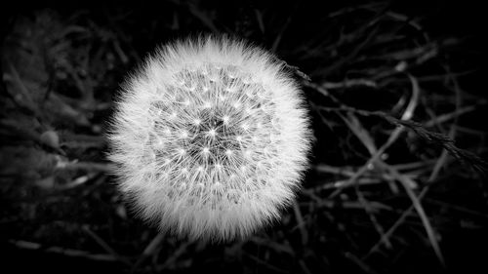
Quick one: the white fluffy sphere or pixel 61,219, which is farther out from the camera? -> pixel 61,219
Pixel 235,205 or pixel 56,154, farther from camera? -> pixel 56,154
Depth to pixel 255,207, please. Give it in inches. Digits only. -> 3.2
